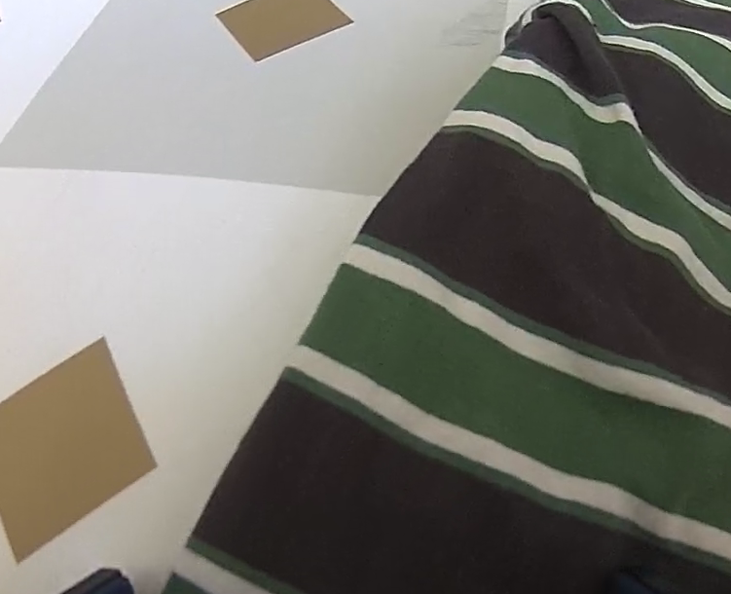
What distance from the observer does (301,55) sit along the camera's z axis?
26.2cm

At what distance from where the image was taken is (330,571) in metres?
0.137

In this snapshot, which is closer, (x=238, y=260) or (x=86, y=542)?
(x=86, y=542)

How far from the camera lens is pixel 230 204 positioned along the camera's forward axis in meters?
0.218

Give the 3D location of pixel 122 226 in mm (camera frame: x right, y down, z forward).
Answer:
(-75, -23, 216)

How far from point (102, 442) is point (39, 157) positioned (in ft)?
0.397

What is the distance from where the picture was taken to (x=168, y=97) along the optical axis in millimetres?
252

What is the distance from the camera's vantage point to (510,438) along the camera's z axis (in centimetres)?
15.0

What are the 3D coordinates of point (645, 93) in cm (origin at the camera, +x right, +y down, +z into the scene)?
(8.8, -6.7, 21.3)

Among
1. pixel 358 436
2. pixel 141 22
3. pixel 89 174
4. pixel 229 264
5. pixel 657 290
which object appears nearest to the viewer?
pixel 358 436

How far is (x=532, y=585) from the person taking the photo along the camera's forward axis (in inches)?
5.33

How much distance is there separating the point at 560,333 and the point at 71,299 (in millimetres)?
136

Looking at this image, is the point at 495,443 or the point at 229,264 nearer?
the point at 495,443

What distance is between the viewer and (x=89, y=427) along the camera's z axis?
17.5 centimetres

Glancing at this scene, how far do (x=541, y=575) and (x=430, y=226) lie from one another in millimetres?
83

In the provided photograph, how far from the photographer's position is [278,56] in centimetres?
26.2

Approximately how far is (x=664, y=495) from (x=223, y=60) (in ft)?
0.700

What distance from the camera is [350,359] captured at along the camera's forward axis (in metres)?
0.155

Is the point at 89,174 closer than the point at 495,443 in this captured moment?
No

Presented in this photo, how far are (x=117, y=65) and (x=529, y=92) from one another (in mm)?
162

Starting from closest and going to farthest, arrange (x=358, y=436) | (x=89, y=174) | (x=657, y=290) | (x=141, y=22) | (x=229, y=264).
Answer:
(x=358, y=436) < (x=657, y=290) < (x=229, y=264) < (x=89, y=174) < (x=141, y=22)

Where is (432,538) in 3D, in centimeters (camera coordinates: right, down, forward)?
(1.4, 4.8, 14.0)

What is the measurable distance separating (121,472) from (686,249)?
6.15 inches
